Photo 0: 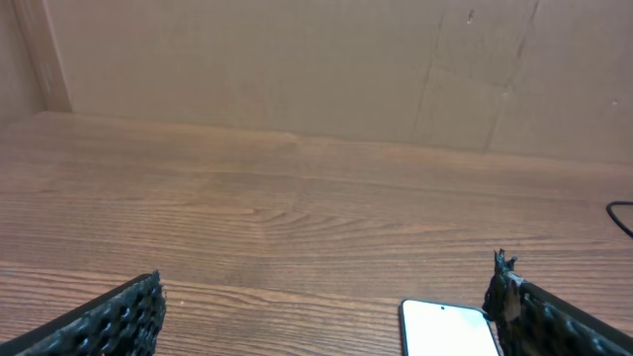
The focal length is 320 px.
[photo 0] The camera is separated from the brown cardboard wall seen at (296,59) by fifty-six centimetres.
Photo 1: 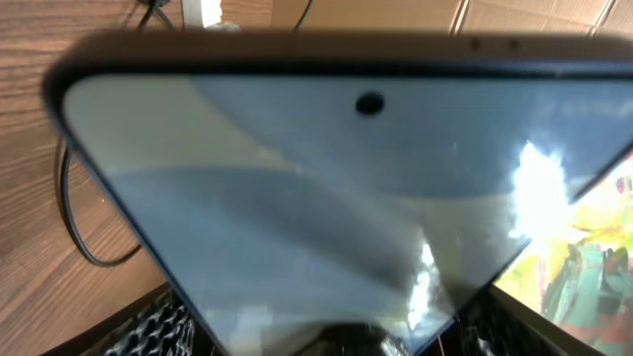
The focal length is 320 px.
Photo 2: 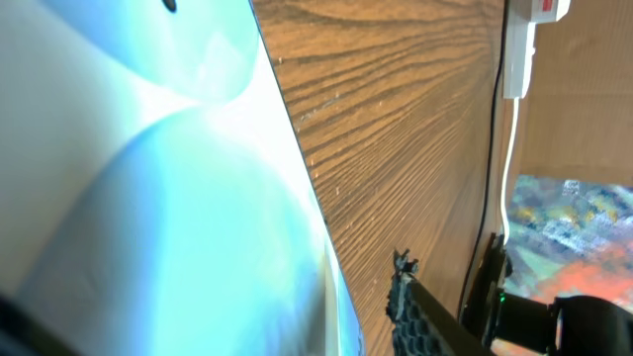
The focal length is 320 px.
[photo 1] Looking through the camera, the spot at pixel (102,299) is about thirty-three centimetres away.
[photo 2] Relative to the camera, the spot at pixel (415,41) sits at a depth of seventeen centimetres.
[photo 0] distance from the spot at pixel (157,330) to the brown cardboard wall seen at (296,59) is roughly fifty-three centimetres
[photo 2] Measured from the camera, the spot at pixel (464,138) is twenty-nine centimetres away.
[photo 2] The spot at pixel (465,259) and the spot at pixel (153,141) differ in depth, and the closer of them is the spot at pixel (153,141).
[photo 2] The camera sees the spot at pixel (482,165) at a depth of thirty-eight centimetres.
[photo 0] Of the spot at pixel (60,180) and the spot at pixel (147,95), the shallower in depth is the spot at pixel (60,180).
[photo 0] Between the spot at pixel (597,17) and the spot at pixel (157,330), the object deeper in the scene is the spot at pixel (597,17).
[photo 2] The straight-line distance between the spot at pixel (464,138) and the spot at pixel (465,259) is sixteen centimetres.
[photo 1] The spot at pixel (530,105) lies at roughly five centimetres from the camera.
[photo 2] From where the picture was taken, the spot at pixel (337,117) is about twelve centimetres away.
